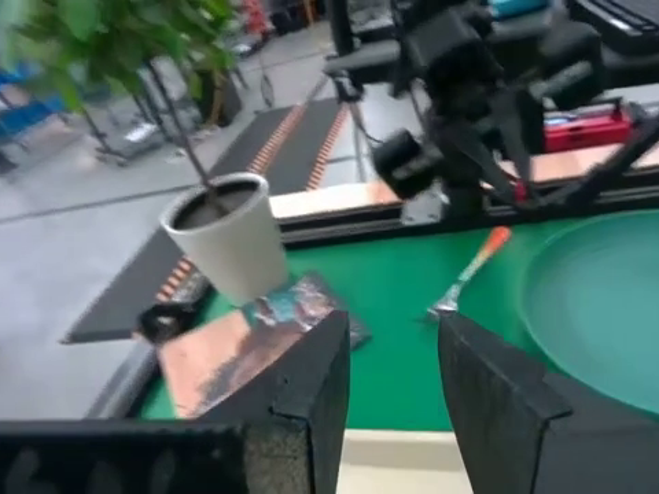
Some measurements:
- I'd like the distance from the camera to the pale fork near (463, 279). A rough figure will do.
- I'd estimate 52 centimetres.
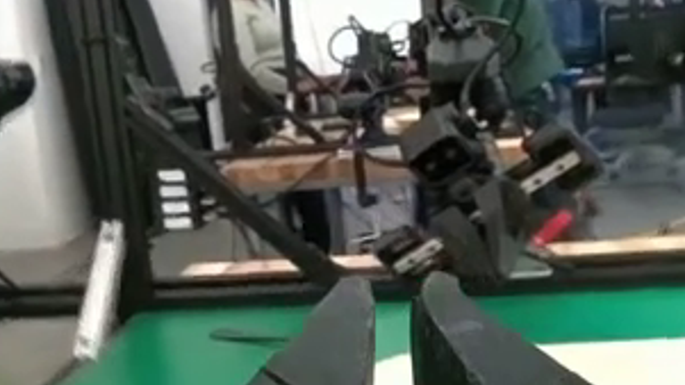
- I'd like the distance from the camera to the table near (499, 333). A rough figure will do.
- I'd estimate 8 centimetres.
